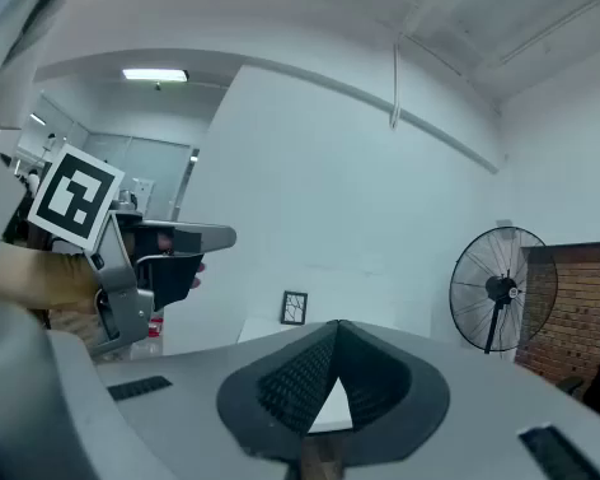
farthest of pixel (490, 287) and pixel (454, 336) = pixel (454, 336)
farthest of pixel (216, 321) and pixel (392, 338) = pixel (216, 321)
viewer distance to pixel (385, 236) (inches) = 39
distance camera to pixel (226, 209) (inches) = 36
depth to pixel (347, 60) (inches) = 38
